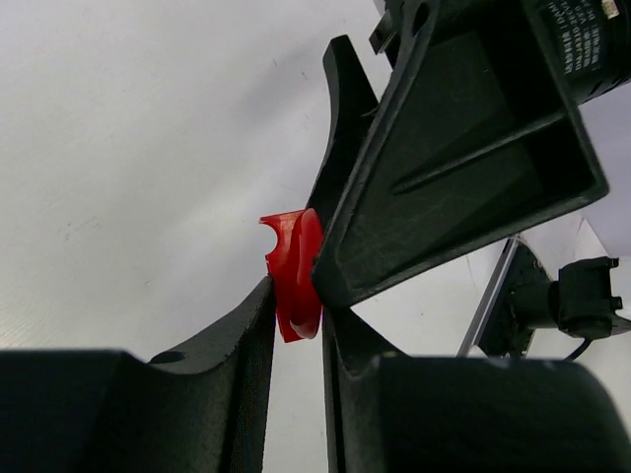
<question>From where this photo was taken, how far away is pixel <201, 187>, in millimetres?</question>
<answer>It's roughly 347 millimetres from the lens.</answer>
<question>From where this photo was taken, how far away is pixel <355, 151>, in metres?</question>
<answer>It's about 0.18 metres away.</answer>
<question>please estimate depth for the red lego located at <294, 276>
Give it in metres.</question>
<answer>About 0.13 metres.</answer>
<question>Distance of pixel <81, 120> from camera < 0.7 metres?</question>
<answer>Yep.</answer>
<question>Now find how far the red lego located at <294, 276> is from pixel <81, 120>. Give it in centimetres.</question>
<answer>Around 27 centimetres, point to point.</answer>
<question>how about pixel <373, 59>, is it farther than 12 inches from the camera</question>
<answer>Yep.</answer>
